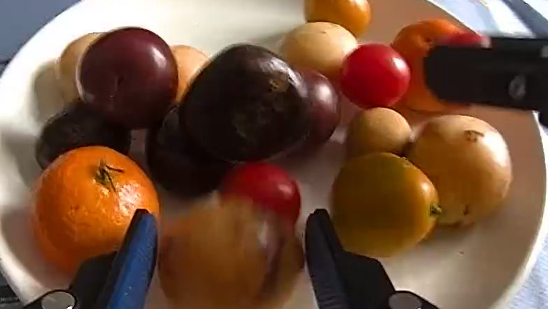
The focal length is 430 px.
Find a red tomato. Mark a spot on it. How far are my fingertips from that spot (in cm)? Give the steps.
Where the fingertips would meet: at (227, 228), depth ≈ 13.1 cm
Red tomato: at (373, 75), depth ≈ 17.7 cm
Ahead = object depth - fingertip depth = 17.7 - 13.1 = 4.6 cm
Right of the fingertips ≈ 6.2 cm
Down from the fingertips ≈ -5.2 cm
Distance = sqrt(ahead^2 + right^2 + down^2) = sqrt(4.6^2 + 6.2^2 + (-5.2)^2) = 9.3 cm
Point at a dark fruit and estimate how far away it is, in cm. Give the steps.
Position in the image: (127, 72)
Edges: (87, 47), (171, 103)
Apparent size = sqrt((171 - 87)^2 + (103 - 47)^2) = 101 px
Physical size ≈ 3.8 cm
Distance from the camera = focal length * physical size / apparent size = 430 * 3.8 / 101 = 16.2 cm
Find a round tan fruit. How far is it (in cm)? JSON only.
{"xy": [466, 157], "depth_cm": 14.2}
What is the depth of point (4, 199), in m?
0.15
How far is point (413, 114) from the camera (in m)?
0.20
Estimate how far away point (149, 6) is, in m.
0.26
